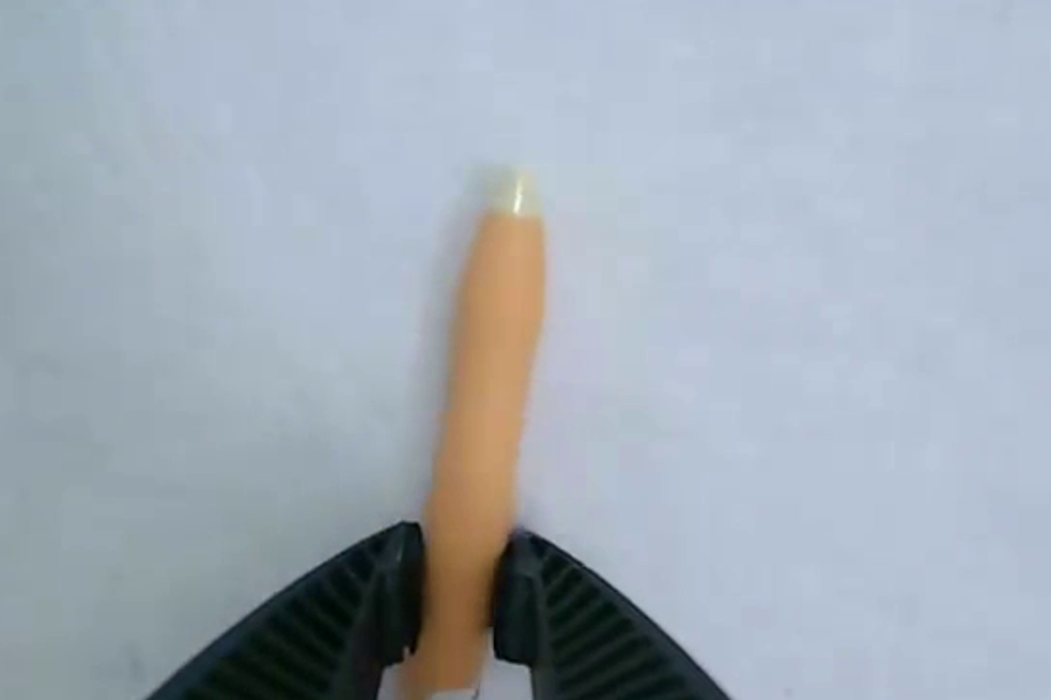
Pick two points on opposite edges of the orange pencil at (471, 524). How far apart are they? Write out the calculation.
Actual size ~ 1.3 cm
Edges: (425, 517), (509, 530)
Size in pixels = sqrt((509 - 425)**2 + (530 - 517)**2) = 85 px
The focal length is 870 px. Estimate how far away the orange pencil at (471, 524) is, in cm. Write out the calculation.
Depth = focal length * actual size / size in pixels = 870 * 1.3 / 85 = 13.3 cm
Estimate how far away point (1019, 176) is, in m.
0.120
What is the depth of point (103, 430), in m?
0.137
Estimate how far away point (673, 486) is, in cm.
13.4
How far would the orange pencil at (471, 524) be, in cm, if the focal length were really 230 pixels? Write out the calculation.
Depth = focal length * actual size / size in pixels = 230 * 1.3 / 85 = 3.5 cm
